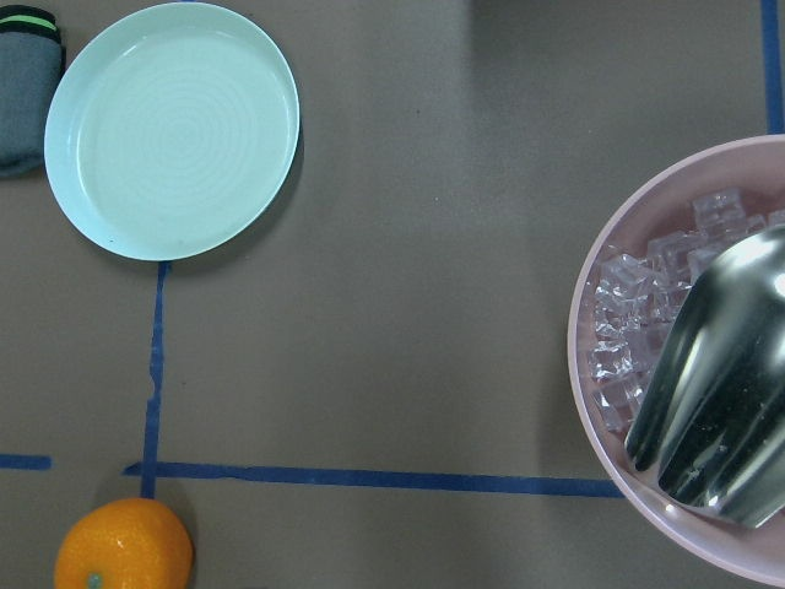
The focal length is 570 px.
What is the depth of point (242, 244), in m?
0.393
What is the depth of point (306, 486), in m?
0.366
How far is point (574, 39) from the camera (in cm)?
38.1
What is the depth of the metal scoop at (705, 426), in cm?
28.0
